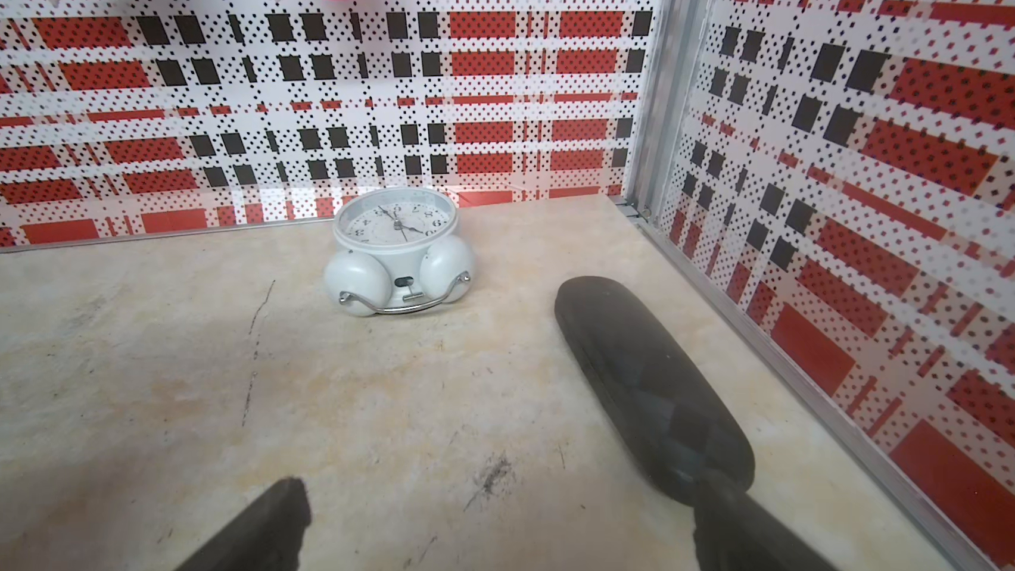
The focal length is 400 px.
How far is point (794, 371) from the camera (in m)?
0.319
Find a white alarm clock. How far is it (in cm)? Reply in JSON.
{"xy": [397, 252], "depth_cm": 30.2}
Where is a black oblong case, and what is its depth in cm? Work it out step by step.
Pixel: (650, 383)
Opposite edges: (609, 418), (691, 360)
Size in pixels = sqrt((691 - 609)^2 + (418 - 360)^2) = 100 px
True size ≈ 6.1 cm
Depth = focal length * true size / size in pixels = 400 * 6.1 / 100 = 24.4 cm
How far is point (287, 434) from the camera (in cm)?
24.1
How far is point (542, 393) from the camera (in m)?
0.267
